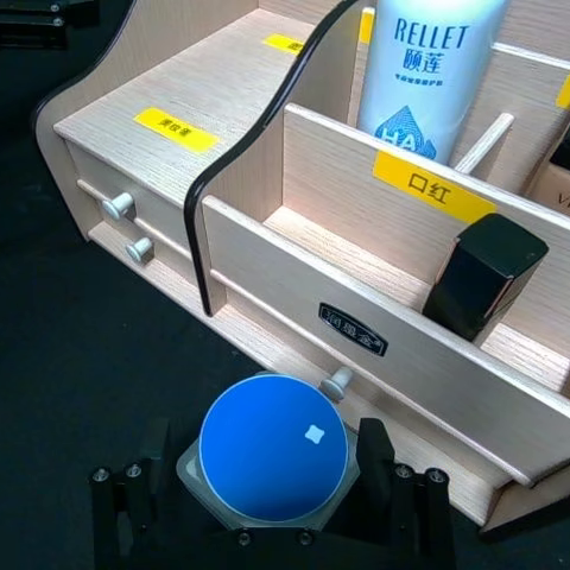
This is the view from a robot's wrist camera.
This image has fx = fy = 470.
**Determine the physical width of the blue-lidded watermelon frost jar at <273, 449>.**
approximately 53 millimeters

